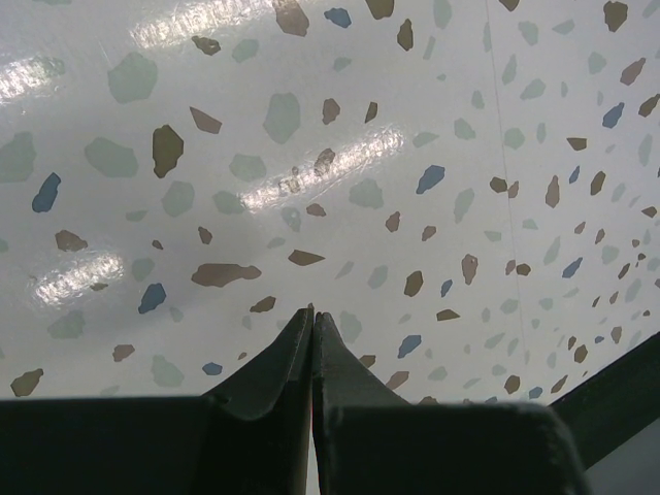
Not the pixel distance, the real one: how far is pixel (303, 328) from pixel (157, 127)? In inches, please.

3.9

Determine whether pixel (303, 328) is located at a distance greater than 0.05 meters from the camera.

Yes.

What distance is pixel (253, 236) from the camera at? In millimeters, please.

186

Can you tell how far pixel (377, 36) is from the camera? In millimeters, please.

176

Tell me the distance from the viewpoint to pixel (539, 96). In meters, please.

0.220

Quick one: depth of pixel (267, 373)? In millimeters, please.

86

